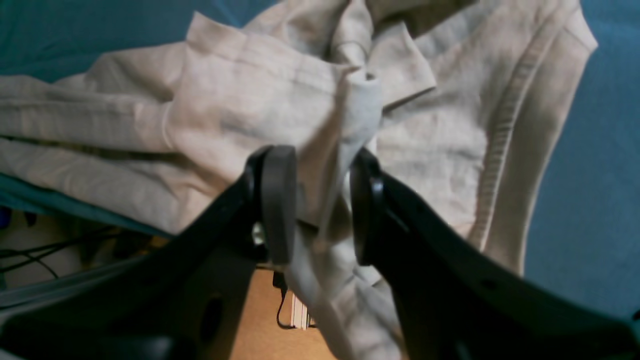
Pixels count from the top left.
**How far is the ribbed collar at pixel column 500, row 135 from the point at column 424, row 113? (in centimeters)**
They're about 3 cm apart.

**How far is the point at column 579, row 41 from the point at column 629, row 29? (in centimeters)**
They're about 9 cm apart.

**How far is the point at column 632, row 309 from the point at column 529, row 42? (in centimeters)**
They're about 15 cm apart.

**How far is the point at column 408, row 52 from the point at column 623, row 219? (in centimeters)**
They're about 14 cm apart.

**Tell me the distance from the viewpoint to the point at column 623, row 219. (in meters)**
Close to 0.13 m.

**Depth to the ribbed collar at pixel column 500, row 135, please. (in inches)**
Around 4 in.

